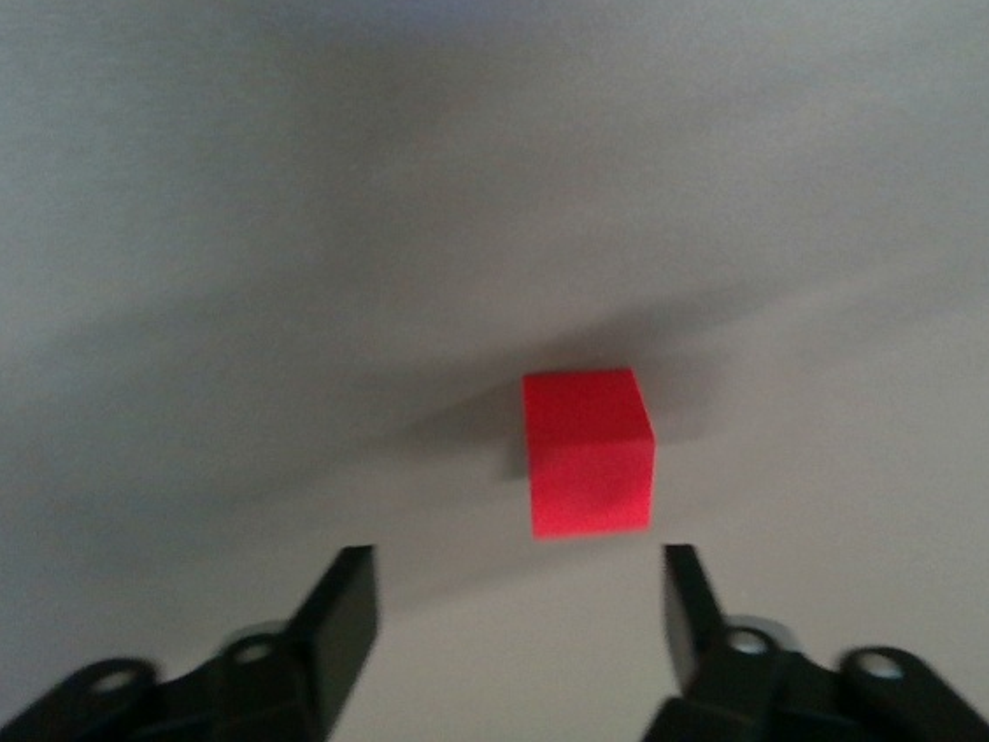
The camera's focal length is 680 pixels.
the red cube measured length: 4.8 cm
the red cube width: 3.3 cm
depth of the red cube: 18.1 cm
